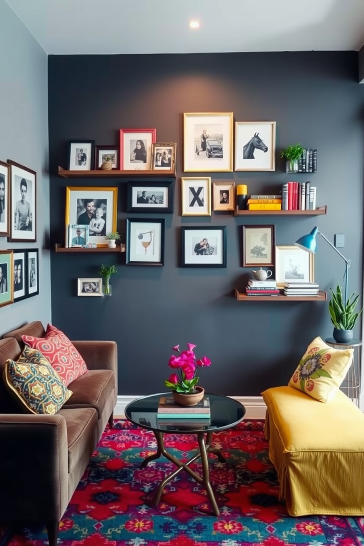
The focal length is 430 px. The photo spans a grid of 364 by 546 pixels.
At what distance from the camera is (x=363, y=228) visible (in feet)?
11.6

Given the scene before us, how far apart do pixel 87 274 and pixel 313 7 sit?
8.42ft

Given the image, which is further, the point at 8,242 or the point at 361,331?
the point at 361,331

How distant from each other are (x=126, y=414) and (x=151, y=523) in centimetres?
57

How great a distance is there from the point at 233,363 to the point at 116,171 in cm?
185

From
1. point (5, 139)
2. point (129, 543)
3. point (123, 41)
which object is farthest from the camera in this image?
point (123, 41)

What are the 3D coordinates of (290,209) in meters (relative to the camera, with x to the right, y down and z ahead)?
(0.86, -0.51, 3.43)

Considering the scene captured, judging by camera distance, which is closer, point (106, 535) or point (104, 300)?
point (106, 535)

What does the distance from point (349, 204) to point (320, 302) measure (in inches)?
33.0

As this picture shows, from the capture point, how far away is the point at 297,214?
340 cm

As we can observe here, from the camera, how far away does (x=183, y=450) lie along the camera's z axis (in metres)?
3.02

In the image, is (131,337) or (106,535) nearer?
(106,535)

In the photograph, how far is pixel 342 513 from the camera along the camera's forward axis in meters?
2.29

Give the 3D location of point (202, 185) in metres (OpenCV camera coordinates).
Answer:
(0.17, -0.72, 3.56)

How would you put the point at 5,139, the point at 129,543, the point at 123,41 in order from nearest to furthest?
the point at 129,543, the point at 5,139, the point at 123,41

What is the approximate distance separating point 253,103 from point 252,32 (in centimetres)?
52

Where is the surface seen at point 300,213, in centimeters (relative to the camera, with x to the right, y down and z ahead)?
(93, -47, 338)

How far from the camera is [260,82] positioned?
139 inches

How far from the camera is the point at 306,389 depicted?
2889 millimetres

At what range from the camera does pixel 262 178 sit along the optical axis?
3555 millimetres

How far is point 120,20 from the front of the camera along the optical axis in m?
3.02

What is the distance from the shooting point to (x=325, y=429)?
2373mm

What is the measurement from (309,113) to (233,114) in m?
0.62
